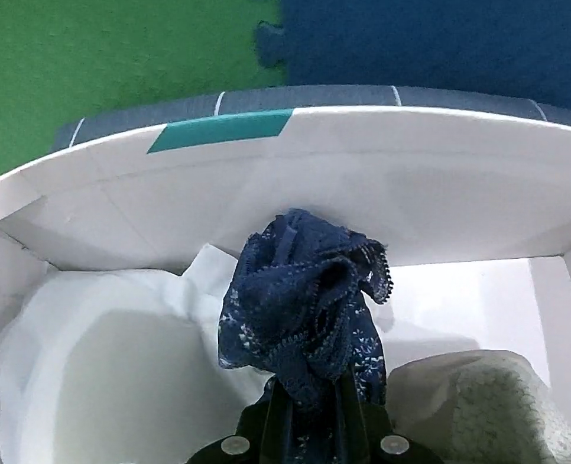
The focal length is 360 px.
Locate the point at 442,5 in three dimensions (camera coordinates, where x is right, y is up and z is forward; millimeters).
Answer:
(116, 184, 227)

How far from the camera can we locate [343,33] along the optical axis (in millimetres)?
275

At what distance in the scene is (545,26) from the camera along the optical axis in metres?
0.21

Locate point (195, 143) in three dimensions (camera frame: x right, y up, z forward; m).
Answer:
(-0.025, 0.025, 0.099)

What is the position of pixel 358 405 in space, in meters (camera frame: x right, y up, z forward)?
(0.019, -0.045, 0.085)

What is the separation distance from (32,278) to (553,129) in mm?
210

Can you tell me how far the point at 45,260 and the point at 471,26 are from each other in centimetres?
33.3

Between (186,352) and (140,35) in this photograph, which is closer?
(186,352)

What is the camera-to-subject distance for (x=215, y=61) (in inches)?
12.37

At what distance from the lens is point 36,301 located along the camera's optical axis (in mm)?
131

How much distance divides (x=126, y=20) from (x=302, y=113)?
281 mm

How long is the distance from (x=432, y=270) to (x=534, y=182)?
0.08 meters

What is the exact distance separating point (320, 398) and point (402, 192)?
73 millimetres

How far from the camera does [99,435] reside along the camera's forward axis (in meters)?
0.10

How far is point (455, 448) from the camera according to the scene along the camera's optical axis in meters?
0.09

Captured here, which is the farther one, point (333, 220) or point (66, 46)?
point (66, 46)

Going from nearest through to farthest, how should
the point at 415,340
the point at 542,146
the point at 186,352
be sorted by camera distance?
the point at 542,146, the point at 186,352, the point at 415,340

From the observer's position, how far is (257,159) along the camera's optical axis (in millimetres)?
105

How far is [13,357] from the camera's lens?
108 mm

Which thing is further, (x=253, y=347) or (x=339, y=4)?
(x=339, y=4)

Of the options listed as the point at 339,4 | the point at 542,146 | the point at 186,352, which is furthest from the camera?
the point at 339,4

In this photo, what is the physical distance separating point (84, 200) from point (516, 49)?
13.00 inches

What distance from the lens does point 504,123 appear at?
8.8cm
